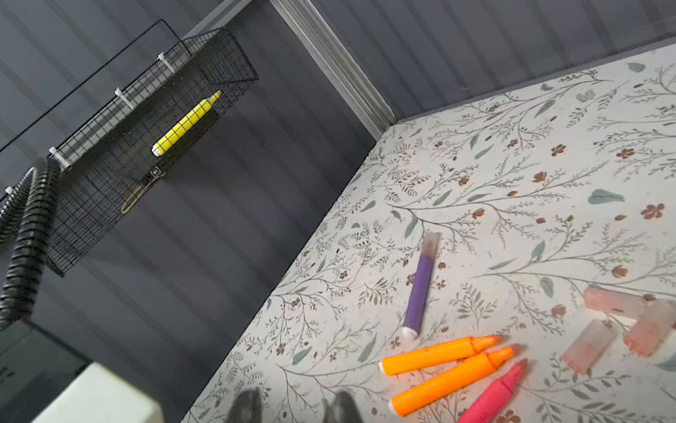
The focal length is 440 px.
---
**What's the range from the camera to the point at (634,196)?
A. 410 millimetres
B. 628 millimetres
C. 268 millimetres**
A.

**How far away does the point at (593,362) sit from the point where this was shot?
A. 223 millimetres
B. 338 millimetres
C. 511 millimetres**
B.

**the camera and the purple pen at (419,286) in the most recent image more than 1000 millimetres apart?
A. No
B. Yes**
A.

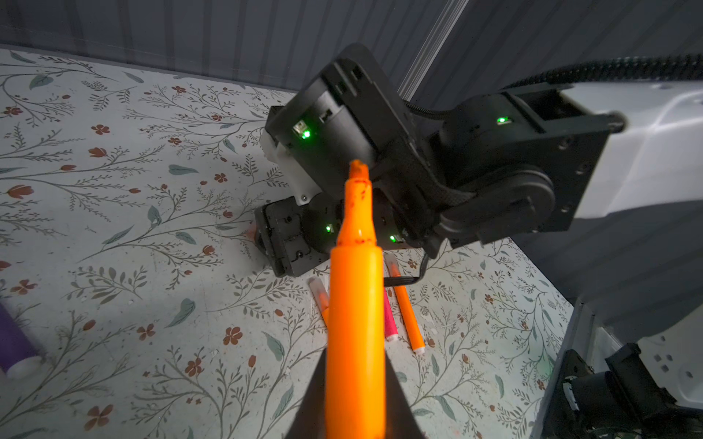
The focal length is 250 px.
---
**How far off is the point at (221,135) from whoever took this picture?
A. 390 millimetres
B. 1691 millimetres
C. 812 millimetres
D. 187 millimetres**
A.

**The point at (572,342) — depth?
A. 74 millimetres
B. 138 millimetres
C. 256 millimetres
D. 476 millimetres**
D.

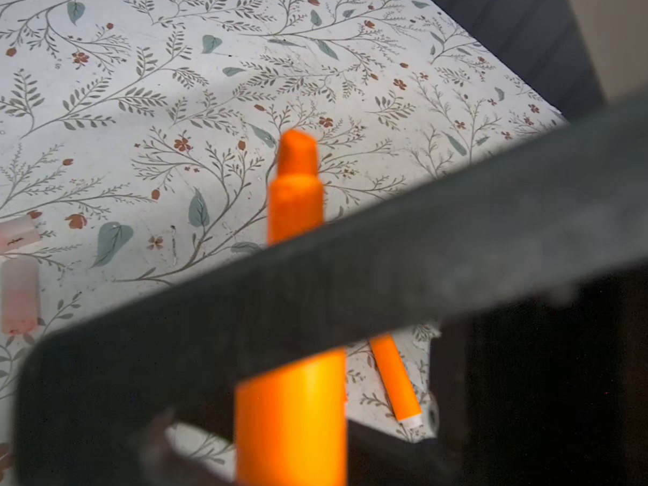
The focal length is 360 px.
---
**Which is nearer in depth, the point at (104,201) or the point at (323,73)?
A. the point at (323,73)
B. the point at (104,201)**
B.

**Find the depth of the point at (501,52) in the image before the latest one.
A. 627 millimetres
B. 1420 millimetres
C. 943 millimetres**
A.

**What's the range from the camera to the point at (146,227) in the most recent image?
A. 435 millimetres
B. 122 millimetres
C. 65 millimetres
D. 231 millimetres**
D.

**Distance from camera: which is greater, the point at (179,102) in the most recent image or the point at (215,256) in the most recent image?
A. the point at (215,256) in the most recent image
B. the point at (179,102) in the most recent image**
B.

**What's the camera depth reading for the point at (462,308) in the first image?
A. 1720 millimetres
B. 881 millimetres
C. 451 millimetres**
C.

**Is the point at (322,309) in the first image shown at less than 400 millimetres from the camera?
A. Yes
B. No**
B.

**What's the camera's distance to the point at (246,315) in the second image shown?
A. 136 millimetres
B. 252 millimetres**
B.

